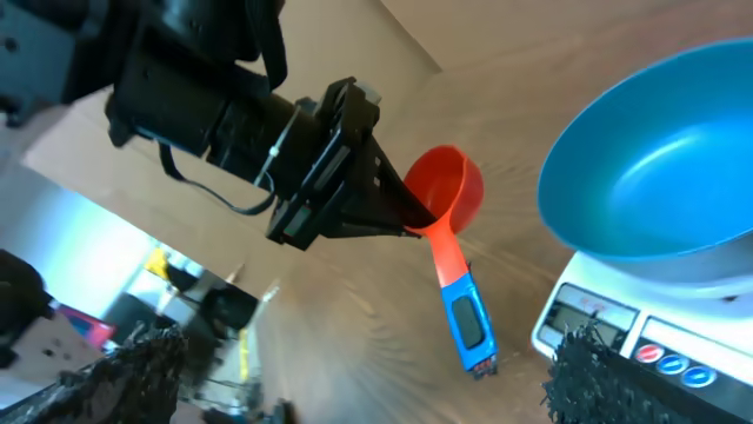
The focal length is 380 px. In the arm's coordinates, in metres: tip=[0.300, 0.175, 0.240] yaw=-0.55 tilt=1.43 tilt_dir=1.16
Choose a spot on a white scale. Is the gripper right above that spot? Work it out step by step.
White scale: at (680, 331)
Where the gripper would land: below the picture
Offset right in the picture ≈ 0.053 m
Offset up in the picture ≈ 0.101 m
Picture right, in the arm's axes = (cos(yaw), sin(yaw)) = (cos(-0.55), sin(-0.55)) = (0.853, -0.523)
Picture up, in the arm's axes = (-sin(yaw), cos(yaw)) = (0.523, 0.853)
Move = offset right · picture right + offset up · picture up = 0.053 · (0.853, -0.523) + 0.101 · (0.523, 0.853) = (0.098, 0.058) m
Goal = tip + move = (0.300, 0.175) + (0.098, 0.058) = (0.398, 0.233) m
Distance to move = √(0.098² + 0.058²) = 0.114 m
Lined up (within 0.02 m)? 0.114 ≥ 0.02, so no
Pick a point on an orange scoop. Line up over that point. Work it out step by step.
Orange scoop: at (442, 178)
Where the gripper would land: below the picture
Offset right in the picture ≈ -0.008 m
Offset up in the picture ≈ 0.181 m
Picture right, in the arm's axes = (cos(yaw), sin(yaw)) = (cos(-0.55), sin(-0.55)) = (0.853, -0.523)
Picture up, in the arm's axes = (-sin(yaw), cos(yaw)) = (0.523, 0.853)
Move = offset right · picture right + offset up · picture up = -0.008 · (0.853, -0.523) + 0.181 · (0.523, 0.853) = (0.088, 0.159) m
Goal = tip + move = (0.300, 0.175) + (0.088, 0.159) = (0.388, 0.334) m
Distance to move = √(0.088² + 0.159²) = 0.182 m
Lined up before moving (within 0.02 m)? 0.182 ≥ 0.02, so no
